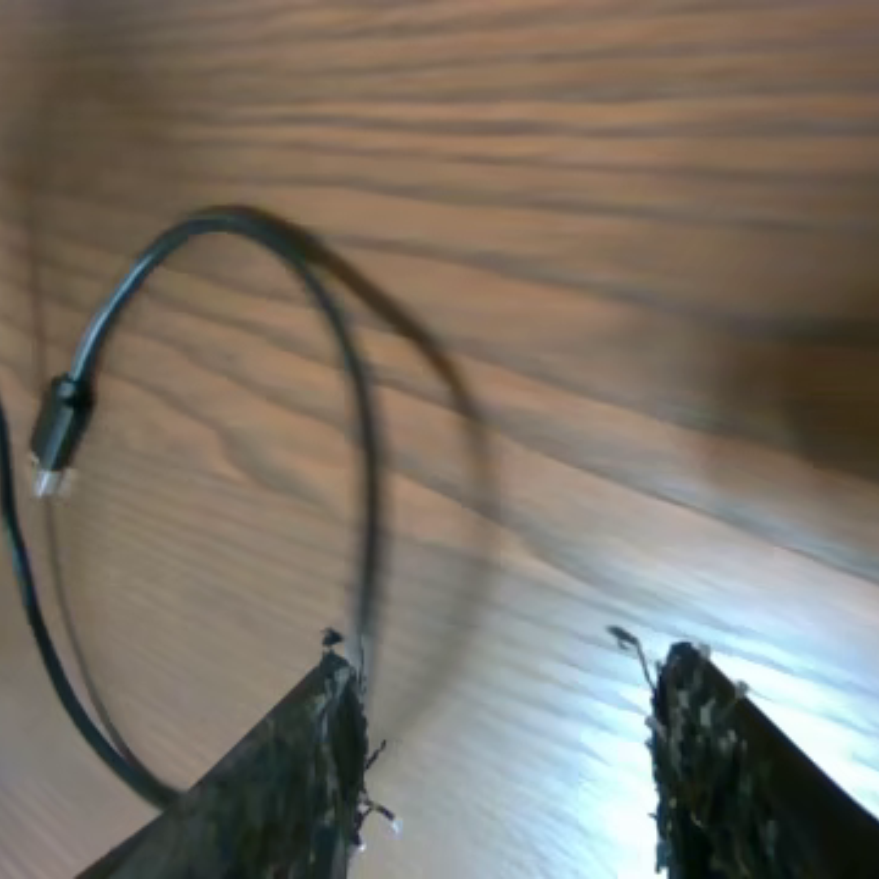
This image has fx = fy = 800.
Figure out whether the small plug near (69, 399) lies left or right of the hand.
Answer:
left
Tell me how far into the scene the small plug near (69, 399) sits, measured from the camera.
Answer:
23.6 centimetres
